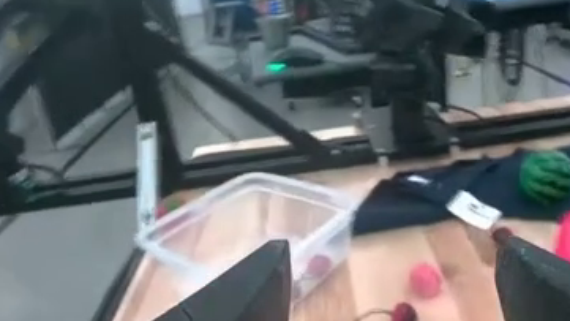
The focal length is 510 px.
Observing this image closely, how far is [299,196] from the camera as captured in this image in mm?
559

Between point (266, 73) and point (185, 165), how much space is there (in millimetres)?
384

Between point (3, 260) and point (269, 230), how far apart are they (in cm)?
249.0

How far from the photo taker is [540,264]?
8.5cm

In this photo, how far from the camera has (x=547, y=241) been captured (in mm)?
499

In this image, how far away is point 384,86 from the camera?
0.721 m

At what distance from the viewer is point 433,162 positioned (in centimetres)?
72.4

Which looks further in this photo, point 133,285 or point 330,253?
point 133,285

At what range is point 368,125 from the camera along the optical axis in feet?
2.659

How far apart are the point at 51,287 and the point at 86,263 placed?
0.607 ft

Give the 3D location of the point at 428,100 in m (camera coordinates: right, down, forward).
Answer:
(0.210, -0.087, 0.734)

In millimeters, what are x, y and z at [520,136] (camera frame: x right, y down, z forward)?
(353, -36, 739)

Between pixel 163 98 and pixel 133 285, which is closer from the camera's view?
pixel 133 285

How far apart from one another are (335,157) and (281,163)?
81 millimetres

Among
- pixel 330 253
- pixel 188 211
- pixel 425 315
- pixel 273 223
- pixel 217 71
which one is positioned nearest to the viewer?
pixel 425 315

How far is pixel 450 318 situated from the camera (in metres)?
0.425

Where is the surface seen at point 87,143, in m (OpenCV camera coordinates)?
(-1.370, -0.121, 3.810)

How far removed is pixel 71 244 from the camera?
2716 mm

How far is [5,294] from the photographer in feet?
7.738

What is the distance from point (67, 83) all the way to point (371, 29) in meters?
3.644

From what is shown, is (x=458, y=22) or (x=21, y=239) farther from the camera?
(x=21, y=239)

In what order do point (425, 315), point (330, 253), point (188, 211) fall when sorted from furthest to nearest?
1. point (188, 211)
2. point (330, 253)
3. point (425, 315)

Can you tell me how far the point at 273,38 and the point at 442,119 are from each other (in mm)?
681
